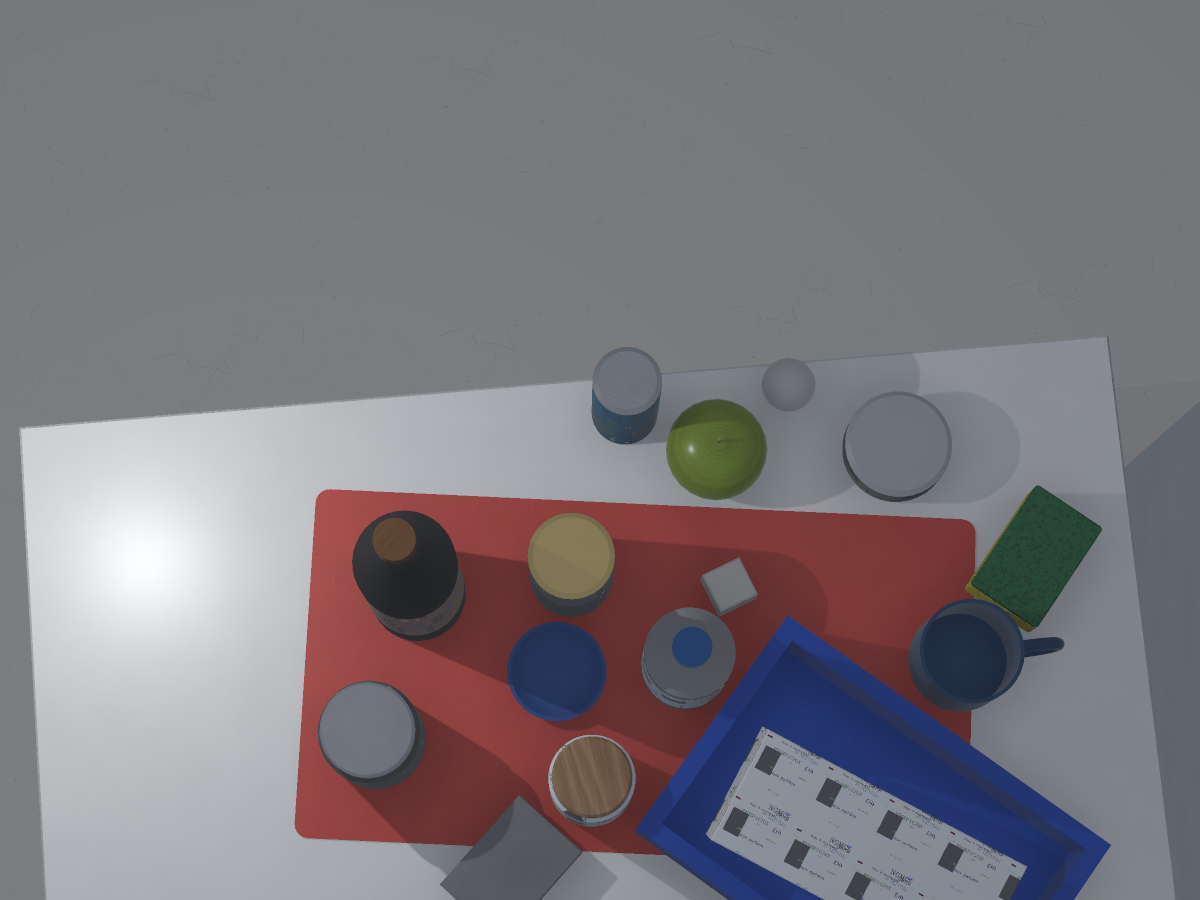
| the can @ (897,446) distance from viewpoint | 2.23 meters |
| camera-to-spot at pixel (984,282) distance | 3.25 meters |
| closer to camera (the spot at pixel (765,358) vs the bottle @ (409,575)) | the bottle @ (409,575) |
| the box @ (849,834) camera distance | 2.11 meters |
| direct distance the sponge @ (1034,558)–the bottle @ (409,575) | 0.52 meters |
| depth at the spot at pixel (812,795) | 2.11 meters |
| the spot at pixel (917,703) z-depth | 2.23 meters |
